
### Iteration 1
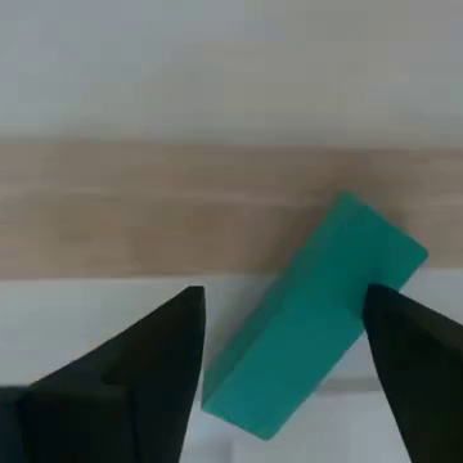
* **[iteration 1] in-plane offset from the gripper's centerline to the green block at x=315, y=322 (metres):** right 0.007 / down 0.005

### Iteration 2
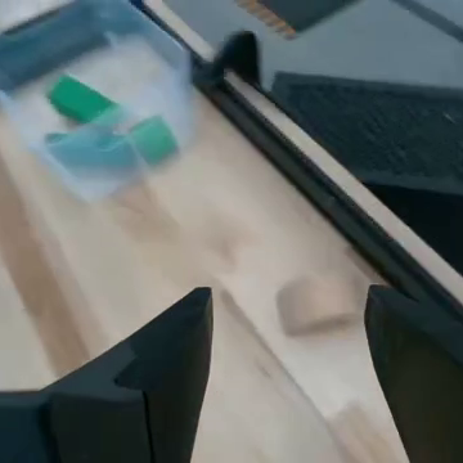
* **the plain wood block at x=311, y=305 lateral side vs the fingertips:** right
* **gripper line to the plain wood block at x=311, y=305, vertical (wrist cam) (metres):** down 0.094
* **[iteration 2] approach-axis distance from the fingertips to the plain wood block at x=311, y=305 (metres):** 0.160
